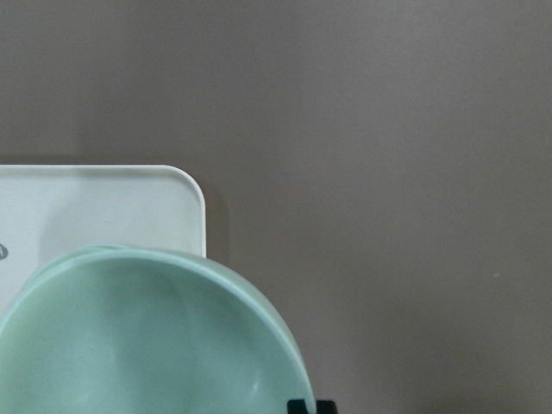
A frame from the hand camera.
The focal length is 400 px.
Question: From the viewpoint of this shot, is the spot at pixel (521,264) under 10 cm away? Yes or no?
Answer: No.

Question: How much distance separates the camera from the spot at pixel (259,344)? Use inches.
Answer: I'd say 8.1 in.

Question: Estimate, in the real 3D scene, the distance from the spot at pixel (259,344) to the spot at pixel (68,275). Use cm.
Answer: roughly 9.9 cm

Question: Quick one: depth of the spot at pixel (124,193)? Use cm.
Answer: I'd say 34.2 cm.

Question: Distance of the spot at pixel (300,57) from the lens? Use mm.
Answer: The depth is 315 mm.

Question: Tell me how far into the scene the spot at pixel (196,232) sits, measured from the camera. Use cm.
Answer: 33.8 cm or so.

